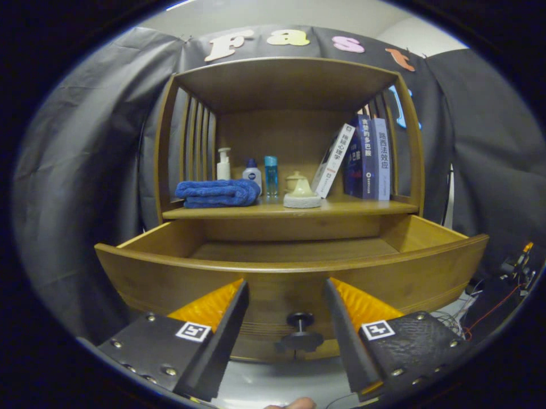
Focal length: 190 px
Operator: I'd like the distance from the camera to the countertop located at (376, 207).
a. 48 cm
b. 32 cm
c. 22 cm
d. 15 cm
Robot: b
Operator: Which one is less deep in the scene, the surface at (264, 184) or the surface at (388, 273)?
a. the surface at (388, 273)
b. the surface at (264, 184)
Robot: a
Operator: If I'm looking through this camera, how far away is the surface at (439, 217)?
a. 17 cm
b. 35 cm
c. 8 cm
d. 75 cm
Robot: d
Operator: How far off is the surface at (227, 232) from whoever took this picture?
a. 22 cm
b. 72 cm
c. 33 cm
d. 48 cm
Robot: d
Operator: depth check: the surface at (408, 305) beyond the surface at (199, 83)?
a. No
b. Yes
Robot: a
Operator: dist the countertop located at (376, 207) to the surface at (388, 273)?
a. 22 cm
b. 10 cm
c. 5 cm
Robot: a
